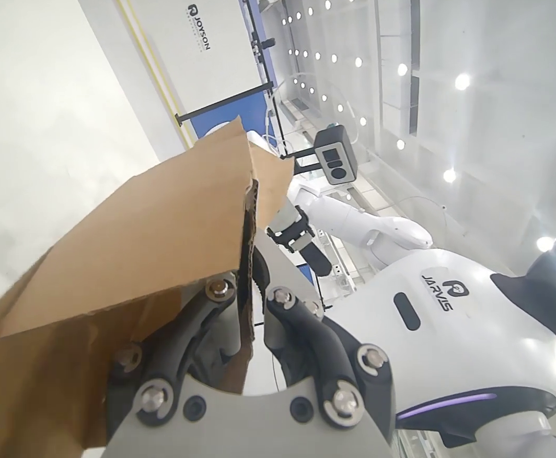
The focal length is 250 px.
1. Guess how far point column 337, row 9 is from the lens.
5.81m
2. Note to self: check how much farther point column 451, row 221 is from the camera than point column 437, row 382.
4.82m
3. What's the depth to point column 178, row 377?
0.06m
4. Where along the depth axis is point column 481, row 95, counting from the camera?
4.07m
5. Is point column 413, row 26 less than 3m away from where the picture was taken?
No
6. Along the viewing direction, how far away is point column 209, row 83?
2.73m
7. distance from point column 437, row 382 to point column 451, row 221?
5.78m
